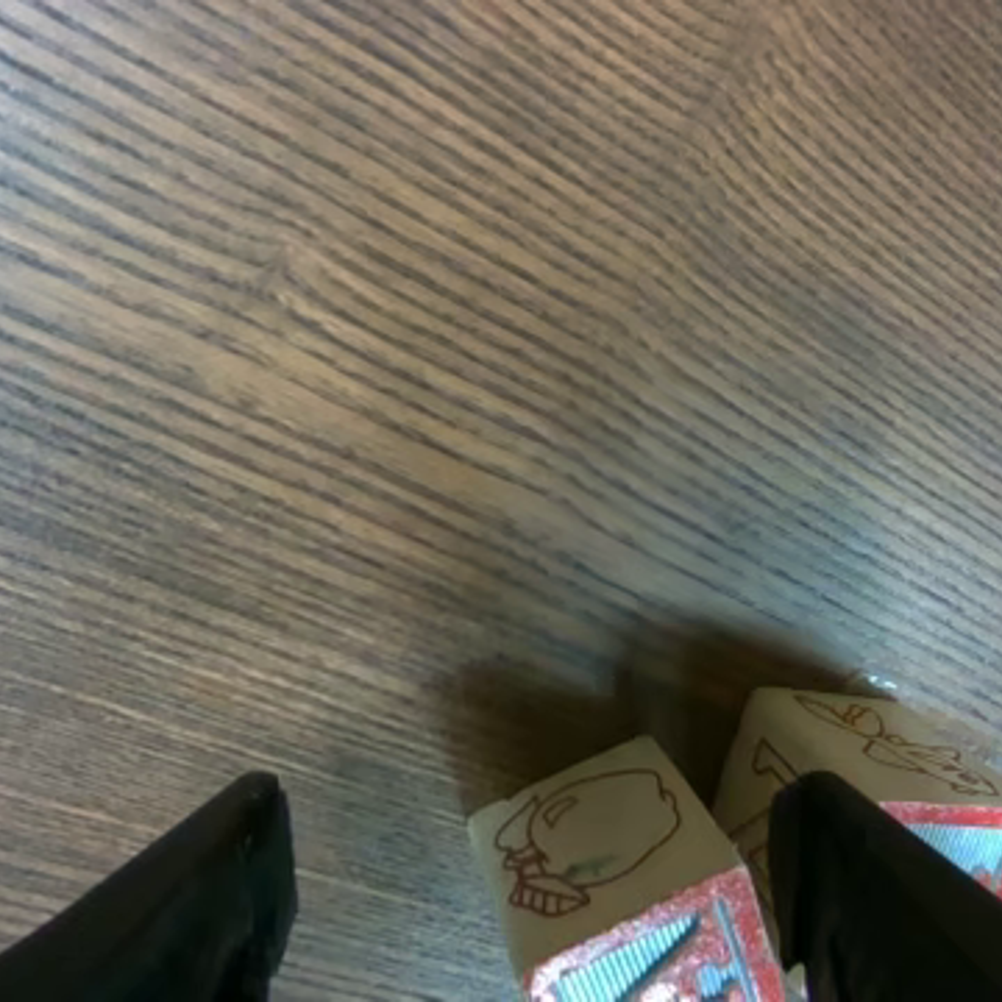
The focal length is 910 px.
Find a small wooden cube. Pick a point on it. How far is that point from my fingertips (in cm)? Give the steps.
Where the fingertips would meet: at (540, 822), depth ≈ 9.5 cm
Small wooden cube: at (616, 875), depth ≈ 10.9 cm
Forward = object depth - fingertip depth = 10.9 - 9.5 = 1.4 cm
Right of the fingertips ≈ 0.9 cm
Down from the fingertips ≈ 1.1 cm
Total distance = √(forward² + right² + down²) = √(1.4² + 0.9² + 1.1²) = 2.0 cm
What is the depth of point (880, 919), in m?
0.072
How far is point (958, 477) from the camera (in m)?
0.138
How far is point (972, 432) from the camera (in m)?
0.137
